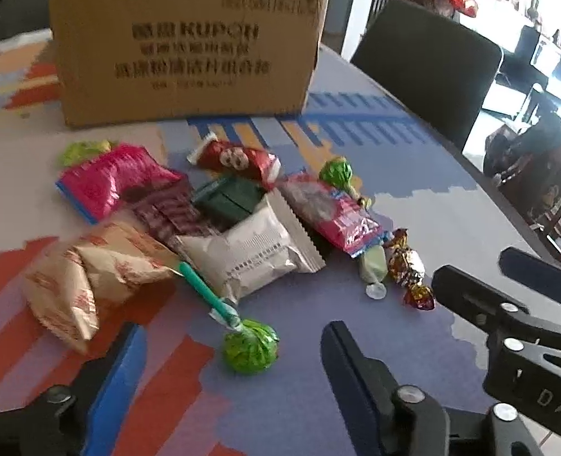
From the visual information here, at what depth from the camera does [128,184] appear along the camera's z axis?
202mm

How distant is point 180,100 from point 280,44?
3.92 inches

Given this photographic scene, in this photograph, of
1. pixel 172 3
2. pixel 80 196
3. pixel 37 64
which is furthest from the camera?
pixel 37 64

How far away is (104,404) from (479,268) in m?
0.260

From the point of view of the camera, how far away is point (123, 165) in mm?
197

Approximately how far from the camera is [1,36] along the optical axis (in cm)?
51.4

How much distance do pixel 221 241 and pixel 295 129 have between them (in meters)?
0.190

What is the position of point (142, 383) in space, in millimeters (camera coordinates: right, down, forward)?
(-61, 71, 137)

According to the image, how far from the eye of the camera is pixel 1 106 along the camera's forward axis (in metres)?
0.280

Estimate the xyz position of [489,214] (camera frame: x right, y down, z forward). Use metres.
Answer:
(0.203, -0.014, 0.292)

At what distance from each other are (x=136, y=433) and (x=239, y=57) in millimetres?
275

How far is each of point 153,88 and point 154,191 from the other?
10.7cm

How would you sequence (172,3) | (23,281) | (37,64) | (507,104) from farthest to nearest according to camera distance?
(507,104) → (37,64) → (172,3) → (23,281)

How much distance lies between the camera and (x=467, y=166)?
1.135 feet

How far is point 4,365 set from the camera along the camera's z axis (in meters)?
0.120

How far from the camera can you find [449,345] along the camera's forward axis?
7.14 inches

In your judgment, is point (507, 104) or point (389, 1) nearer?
point (389, 1)

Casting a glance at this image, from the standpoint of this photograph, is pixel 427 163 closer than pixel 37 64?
Yes

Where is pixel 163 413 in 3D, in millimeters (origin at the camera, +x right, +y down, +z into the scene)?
(-49, 81, 129)

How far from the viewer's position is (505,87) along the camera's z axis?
2.522 metres

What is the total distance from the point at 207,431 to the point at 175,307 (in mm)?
66

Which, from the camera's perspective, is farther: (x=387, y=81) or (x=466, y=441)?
(x=387, y=81)

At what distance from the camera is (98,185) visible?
0.621ft
